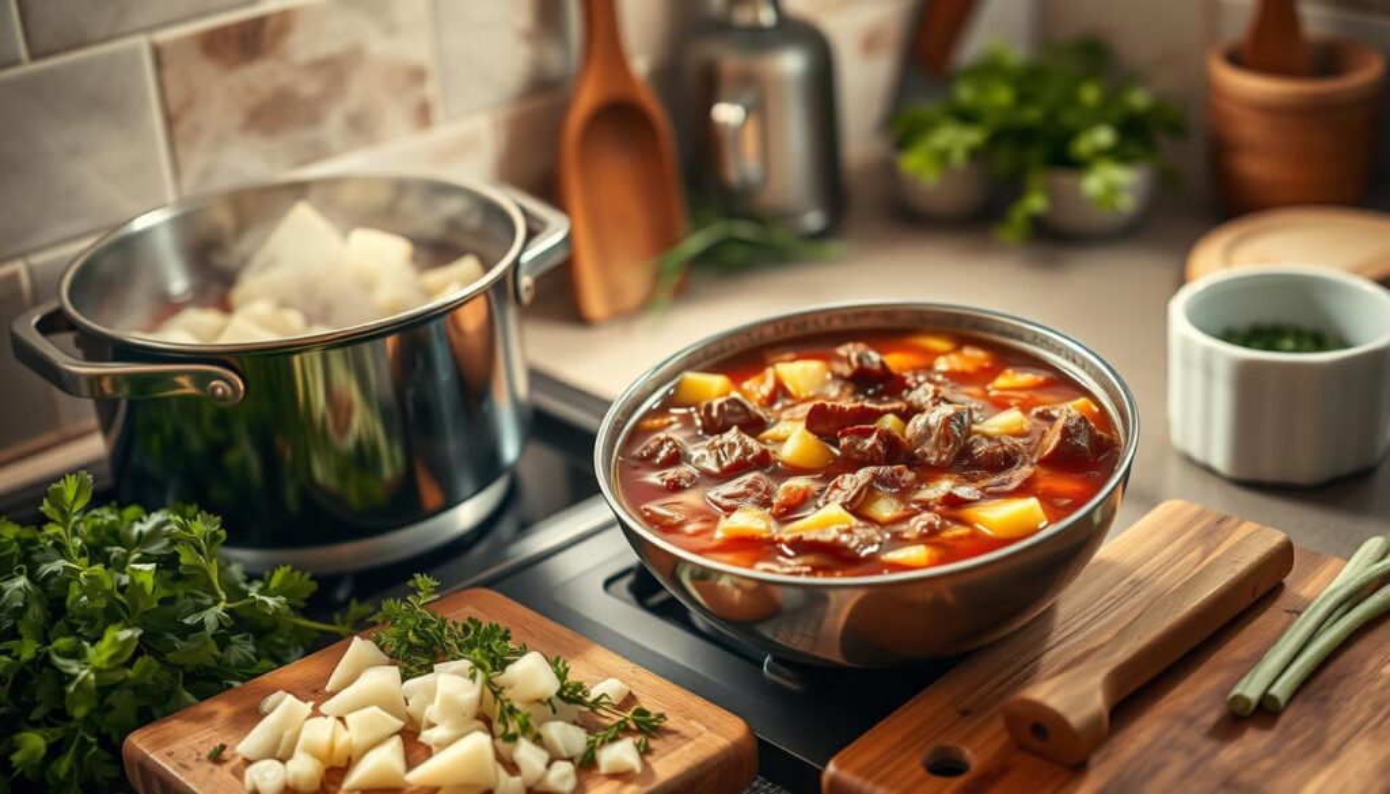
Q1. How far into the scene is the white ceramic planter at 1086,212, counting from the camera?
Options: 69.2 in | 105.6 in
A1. 69.2 in

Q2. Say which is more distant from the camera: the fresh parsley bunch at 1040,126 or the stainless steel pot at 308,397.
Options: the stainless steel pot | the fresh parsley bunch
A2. the fresh parsley bunch

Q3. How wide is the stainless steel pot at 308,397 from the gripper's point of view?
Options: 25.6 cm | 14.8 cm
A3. 25.6 cm

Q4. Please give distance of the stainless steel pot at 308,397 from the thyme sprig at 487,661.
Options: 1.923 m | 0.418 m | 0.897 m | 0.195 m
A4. 0.195 m

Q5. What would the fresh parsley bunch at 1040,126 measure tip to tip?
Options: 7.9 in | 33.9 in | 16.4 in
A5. 7.9 in

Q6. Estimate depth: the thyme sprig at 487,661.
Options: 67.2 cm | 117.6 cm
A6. 117.6 cm

